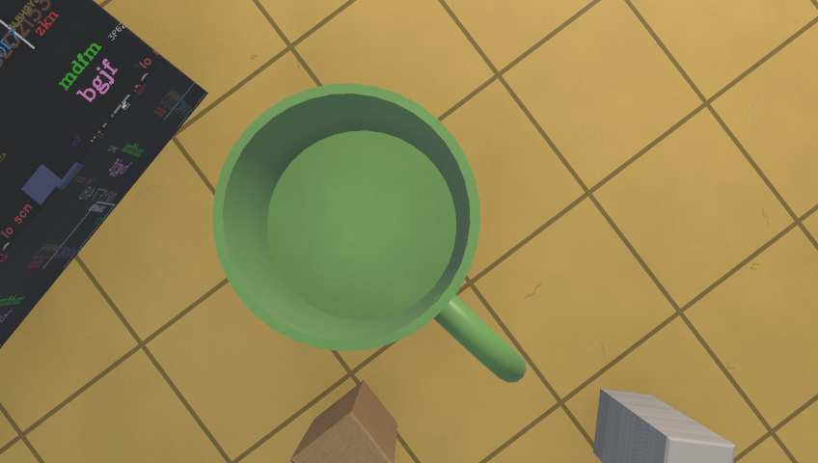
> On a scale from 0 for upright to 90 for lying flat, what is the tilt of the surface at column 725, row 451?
88 degrees
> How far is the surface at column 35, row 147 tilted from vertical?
90 degrees
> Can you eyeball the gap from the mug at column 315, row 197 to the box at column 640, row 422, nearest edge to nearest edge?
37 millimetres
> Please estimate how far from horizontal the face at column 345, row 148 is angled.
0 degrees
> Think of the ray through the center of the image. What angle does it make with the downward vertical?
2 degrees
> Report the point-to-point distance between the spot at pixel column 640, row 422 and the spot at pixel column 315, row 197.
142 millimetres
